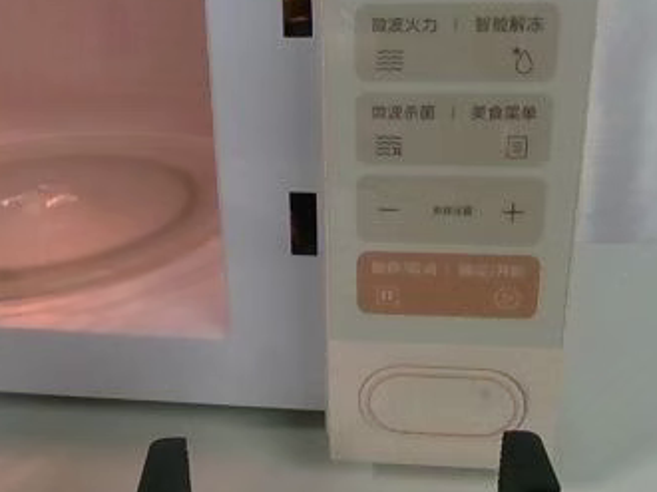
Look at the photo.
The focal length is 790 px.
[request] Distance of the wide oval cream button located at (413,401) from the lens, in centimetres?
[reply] 27.6 centimetres
